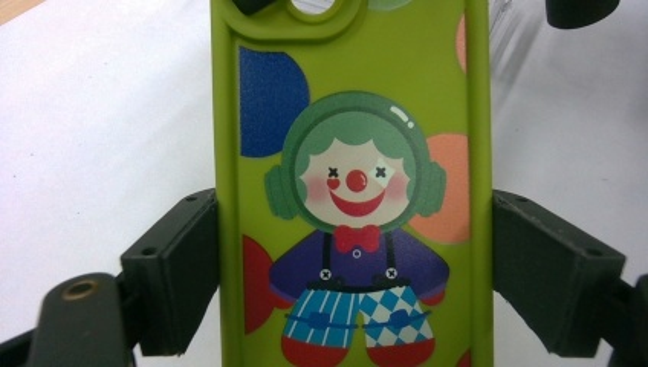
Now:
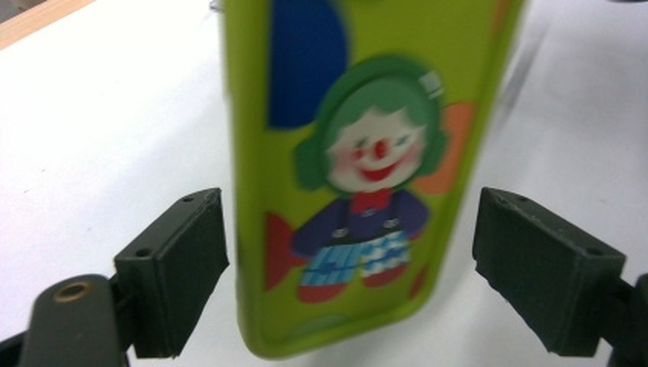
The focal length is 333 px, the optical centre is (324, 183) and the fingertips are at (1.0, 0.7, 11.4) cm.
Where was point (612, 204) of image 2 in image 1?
[613, 182]
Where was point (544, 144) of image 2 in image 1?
[546, 121]
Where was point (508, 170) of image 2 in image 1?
[507, 149]
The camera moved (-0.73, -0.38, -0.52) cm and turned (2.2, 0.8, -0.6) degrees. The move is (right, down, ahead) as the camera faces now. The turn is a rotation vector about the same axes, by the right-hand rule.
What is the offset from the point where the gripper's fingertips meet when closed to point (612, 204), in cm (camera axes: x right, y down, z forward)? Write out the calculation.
In image 1: (613, 182)
Lens distortion: small
With the camera's turn undone = (613, 182) rotated by (-2.2, -0.8, 0.6) degrees = (605, 198)
Disparity in x = 605 − 612 = -7 px, too small to triangulate
Depth by eye ≈ 18.4 cm
Right of the camera ≈ 16.1 cm
Down from the camera ≈ 1.1 cm
Offset = (right, down, depth) − fingertips = (16.1, 1.1, 18.4) − (1.0, 0.7, 11.4) = (15.1, 0.4, 7.0) cm
Between the fingers? no
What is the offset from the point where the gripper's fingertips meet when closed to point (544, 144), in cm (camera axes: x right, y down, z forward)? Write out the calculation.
In image 1: (546, 121)
Lens distortion: small
With the camera's turn undone = (546, 121) rotated by (-2.2, -0.8, 0.6) degrees = (539, 137)
Disparity in y = 137 − 144 = -7 px, too small to triangulate
Depth by eye ≈ 21.0 cm
Right of the camera ≈ 14.1 cm
Down from the camera ≈ -2.5 cm
Offset = (right, down, depth) − fingertips = (14.1, -2.5, 21.0) − (1.0, 0.7, 11.4) = (13.1, -3.2, 9.6) cm
Between the fingers? no
